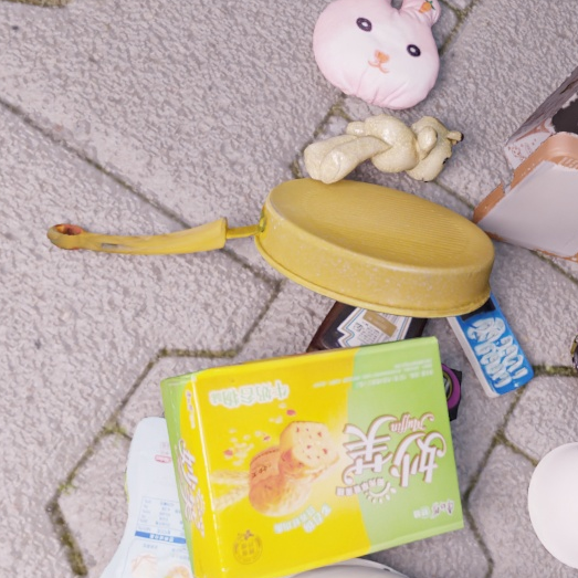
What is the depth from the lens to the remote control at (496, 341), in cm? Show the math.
Edge pixels: (472, 311), (513, 390)
Actual size across the line of sight ≈ 8.1 cm
Apparent size = sqrt((513 - 472)^2 + (390 - 311)^2) = 89 px
Focal length ≈ 1010 px
Depth = focal length * actual size / apparent size = 1010 * 8.1 / 89 = 91.9 cm
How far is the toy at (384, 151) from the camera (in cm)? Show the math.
Edge pixels: (306, 146), (459, 141)
Actual size across the line of sight ≈ 13.5 cm
Apparent size = sqrt((459 - 306)^2 + (146 - 141)^2) = 153 px
Depth = focal length * actual size / apparent size = 1010 * 13.5 / 153 = 89.1 cm
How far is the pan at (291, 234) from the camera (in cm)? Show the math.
Edge pixels: (54, 226), (474, 310)
Actual size across the line of sight ≈ 34.8 cm
Apparent size = sqrt((474 - 54)^2 + (310 - 226)^2) = 428 px
Depth = focal length * actual size / apparent size = 1010 * 34.8 / 428 = 82.1 cm
